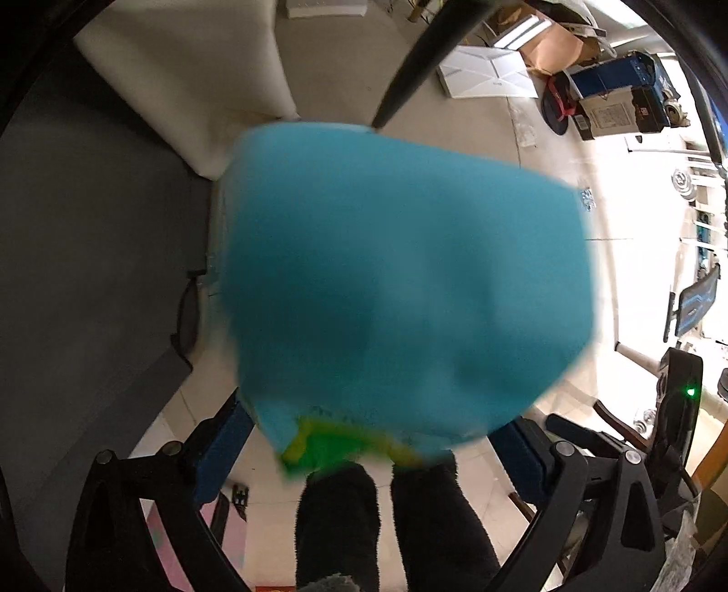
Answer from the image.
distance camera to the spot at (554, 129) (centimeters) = 45.6
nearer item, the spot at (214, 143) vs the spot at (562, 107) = spot at (214, 143)
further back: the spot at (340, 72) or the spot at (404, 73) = spot at (340, 72)
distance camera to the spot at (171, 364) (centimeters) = 32.4
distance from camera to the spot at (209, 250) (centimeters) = 41.7
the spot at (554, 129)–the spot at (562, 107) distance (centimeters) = 7.1
